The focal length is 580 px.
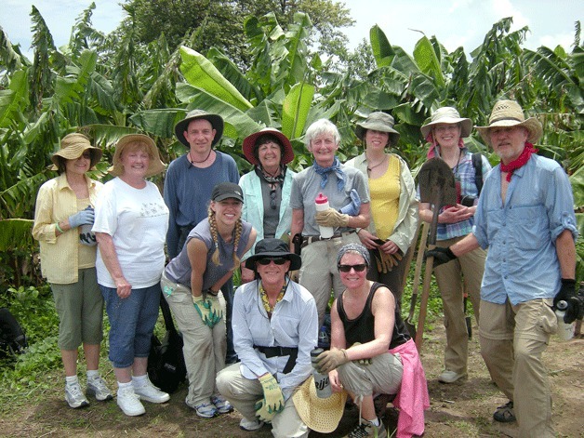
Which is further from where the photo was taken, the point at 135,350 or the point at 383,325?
the point at 135,350

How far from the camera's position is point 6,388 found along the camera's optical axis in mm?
4902

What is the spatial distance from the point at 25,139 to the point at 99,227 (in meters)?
3.11

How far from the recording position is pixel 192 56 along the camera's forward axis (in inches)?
307

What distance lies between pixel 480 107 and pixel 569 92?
1131mm

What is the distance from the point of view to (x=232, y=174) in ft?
15.5

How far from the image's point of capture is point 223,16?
24.9m

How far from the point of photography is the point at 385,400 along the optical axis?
3799mm

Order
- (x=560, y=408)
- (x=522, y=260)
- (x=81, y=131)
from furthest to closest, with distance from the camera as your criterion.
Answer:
(x=81, y=131), (x=560, y=408), (x=522, y=260)

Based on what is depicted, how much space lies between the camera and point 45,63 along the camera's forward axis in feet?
23.1

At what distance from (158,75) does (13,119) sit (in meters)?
2.93

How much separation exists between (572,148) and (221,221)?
5944 mm

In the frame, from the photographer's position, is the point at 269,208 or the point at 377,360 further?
the point at 269,208

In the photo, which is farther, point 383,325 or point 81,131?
point 81,131

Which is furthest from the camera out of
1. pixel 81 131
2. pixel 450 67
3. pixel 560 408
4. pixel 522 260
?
pixel 450 67

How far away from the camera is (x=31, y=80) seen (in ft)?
23.6

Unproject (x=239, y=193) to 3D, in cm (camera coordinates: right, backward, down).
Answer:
(-35, -395, -17)

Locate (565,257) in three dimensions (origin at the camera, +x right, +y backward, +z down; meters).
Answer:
(1.55, -3.31, 0.22)

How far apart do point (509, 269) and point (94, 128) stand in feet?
18.6

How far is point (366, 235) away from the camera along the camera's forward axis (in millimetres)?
4422

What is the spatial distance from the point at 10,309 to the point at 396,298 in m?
4.65

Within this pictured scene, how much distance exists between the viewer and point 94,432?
13.4ft

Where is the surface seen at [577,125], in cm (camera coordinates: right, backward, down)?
(383, -785, -126)
